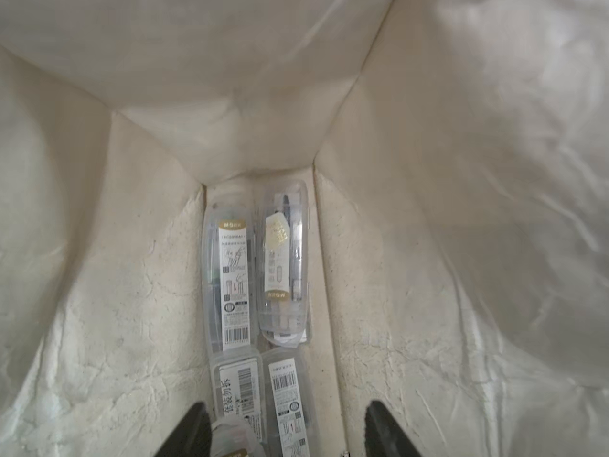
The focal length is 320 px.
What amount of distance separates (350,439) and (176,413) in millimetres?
161

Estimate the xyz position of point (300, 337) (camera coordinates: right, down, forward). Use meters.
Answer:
(-0.005, 0.098, 0.304)

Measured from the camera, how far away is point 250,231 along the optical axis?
295 mm

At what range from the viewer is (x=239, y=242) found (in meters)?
0.288

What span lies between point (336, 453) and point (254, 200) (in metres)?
0.236

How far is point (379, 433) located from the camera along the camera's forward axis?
8.6cm

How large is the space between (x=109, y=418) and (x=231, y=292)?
0.122 meters

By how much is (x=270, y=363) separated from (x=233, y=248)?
0.109 metres

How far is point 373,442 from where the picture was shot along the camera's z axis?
9.2 centimetres

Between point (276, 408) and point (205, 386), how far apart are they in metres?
0.072

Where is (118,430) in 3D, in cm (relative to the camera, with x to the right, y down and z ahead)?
(-11.8, 11.9, 19.2)

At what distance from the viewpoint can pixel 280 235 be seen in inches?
11.56

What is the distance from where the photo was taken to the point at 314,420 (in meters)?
0.298

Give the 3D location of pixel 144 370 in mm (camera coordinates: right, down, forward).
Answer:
(-115, 95, 220)

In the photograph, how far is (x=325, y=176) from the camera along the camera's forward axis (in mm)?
295

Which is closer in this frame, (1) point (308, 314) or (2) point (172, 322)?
(2) point (172, 322)

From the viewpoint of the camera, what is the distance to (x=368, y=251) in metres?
0.256

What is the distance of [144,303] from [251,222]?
112mm

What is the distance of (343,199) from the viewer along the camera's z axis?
0.908 ft
